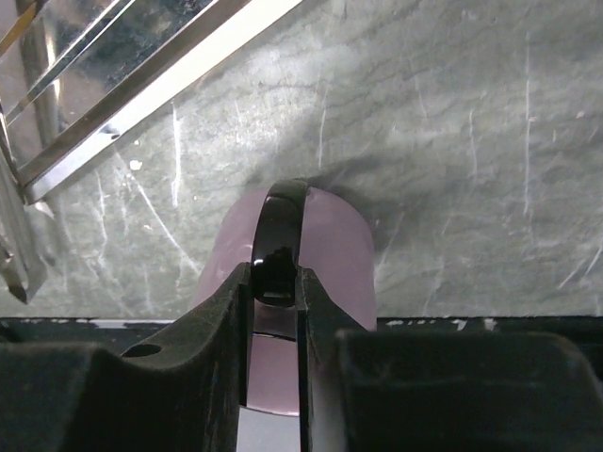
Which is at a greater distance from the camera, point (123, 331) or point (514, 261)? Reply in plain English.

Point (123, 331) is farther.

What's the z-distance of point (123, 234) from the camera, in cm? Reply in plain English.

Point (123, 234) sits about 27.0 centimetres away.

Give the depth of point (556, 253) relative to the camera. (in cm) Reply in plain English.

Estimated at 21.9 centimetres.

